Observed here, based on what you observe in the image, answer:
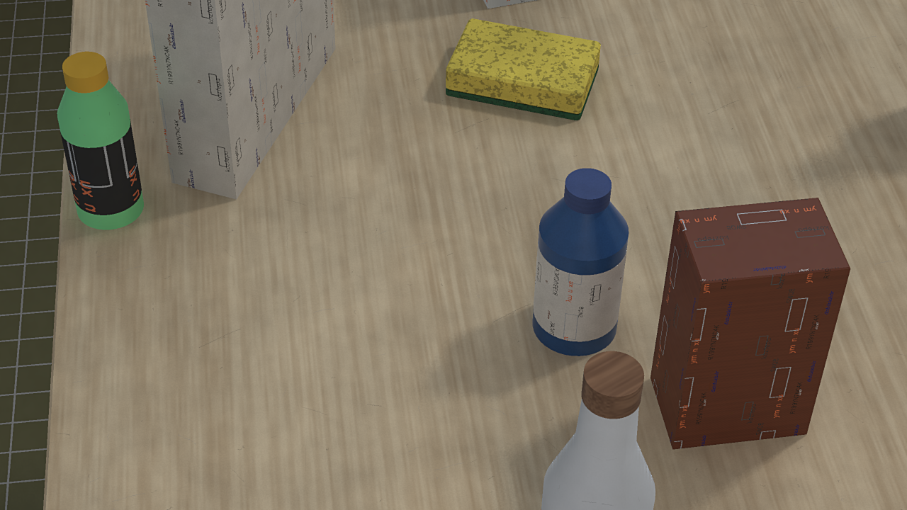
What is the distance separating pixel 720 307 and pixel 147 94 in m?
0.56

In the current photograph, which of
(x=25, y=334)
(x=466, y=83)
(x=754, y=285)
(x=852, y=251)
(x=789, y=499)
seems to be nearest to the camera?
(x=754, y=285)

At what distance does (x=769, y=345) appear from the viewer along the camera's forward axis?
1.00m

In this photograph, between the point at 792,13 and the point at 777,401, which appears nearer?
the point at 777,401

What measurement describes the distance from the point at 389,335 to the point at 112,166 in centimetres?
23.5

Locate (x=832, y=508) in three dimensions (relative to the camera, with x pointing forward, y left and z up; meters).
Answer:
(1.032, -0.241, -0.161)

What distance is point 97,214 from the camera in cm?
119.3

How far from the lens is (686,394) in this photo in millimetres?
1025

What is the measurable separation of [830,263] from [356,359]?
0.33 metres

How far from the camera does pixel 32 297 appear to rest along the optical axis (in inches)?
92.23

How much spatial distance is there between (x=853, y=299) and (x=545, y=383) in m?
0.24

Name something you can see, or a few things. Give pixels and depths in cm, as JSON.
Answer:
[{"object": "box", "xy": [746, 321], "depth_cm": 98.3}, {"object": "bottle", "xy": [579, 267], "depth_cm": 106.0}]

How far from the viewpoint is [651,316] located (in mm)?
1149

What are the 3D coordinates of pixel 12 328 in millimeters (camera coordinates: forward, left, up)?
(2299, 624, -104)

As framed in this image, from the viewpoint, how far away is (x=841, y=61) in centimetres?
135.9

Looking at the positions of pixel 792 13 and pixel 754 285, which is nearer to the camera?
pixel 754 285

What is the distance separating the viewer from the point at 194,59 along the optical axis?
1.14m

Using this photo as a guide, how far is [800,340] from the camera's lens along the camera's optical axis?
100.4 centimetres
